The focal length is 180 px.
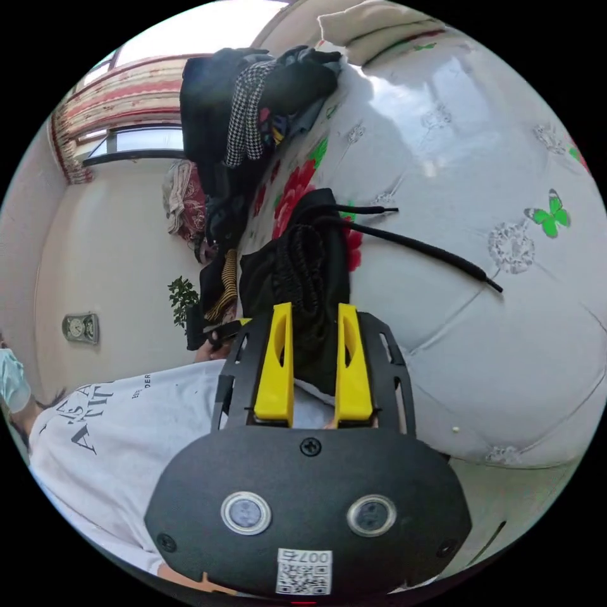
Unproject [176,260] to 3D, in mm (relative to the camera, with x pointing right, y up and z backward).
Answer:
(-1416, 553, -1646)

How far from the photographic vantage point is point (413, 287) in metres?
0.16

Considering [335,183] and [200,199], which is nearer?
[335,183]

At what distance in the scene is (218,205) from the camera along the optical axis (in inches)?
34.31

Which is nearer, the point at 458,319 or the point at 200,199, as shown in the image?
the point at 458,319

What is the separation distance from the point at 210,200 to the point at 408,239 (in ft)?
3.73

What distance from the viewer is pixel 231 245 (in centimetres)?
116.9

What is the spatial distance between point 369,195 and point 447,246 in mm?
132

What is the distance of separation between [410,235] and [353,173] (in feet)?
0.51

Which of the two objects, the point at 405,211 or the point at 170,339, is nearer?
the point at 405,211

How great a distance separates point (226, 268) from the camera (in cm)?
108.1

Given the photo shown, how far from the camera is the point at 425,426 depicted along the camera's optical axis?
12.9cm

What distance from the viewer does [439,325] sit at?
5.20 inches

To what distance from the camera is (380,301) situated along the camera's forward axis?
19.2 cm

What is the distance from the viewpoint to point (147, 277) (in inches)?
56.79

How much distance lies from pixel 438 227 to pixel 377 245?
0.08m

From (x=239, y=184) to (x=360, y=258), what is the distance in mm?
937

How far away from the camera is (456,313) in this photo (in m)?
0.12

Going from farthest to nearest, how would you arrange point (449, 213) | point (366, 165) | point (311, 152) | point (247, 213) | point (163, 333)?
point (163, 333)
point (247, 213)
point (311, 152)
point (366, 165)
point (449, 213)

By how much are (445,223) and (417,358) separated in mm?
133

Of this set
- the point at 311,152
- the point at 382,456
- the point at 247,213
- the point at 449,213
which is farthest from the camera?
the point at 247,213

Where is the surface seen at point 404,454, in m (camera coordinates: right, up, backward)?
(0.032, -0.046, -0.039)

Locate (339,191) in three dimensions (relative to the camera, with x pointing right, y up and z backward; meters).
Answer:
(0.061, 0.196, -0.254)
